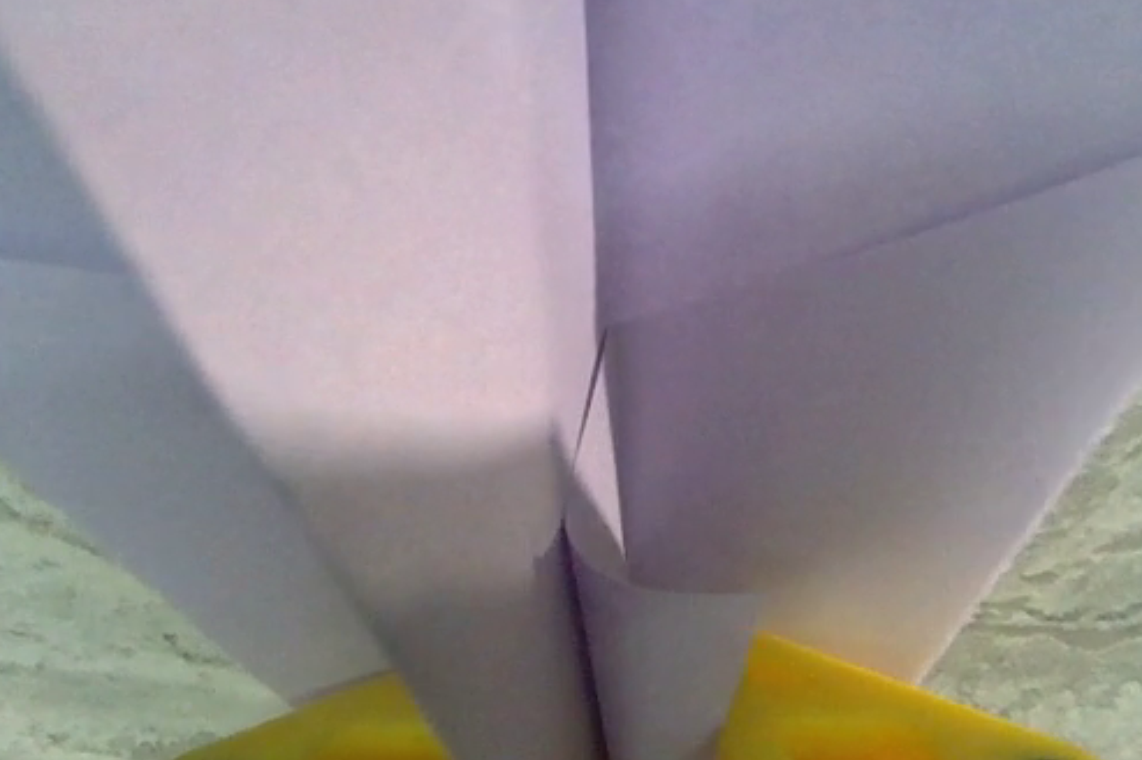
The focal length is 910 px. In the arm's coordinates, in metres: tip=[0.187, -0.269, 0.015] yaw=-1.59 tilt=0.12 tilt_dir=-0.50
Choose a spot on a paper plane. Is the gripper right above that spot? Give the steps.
Paper plane: pixel (786, 126)
Spot straight below the gripper: (622, 661)
Error right in the picture ≈ 0.014 m
Error up in the picture ≈ 0.055 m
Picture right, in the arm's axes = (cos(yaw), sin(yaw)) = (cos(-1.59), sin(-1.59)) = (-0.019, -1.000)
Picture up, in the arm's axes = (-sin(yaw), cos(yaw)) = (1.000, -0.019)
Move = error right * picture right + error up * picture up = 0.014 * (-0.019, -1.000) + 0.055 * (1.000, -0.019) = (0.055, -0.015) m
New position = tip + move = (0.187, -0.269) + (0.055, -0.015) = (0.242, -0.284) m
Length of the move = sqrt(0.055^2 + (-0.015)^2) = 0.057 m
Lined up (within 0.02 m)? 0.057 >= 0.02, so no
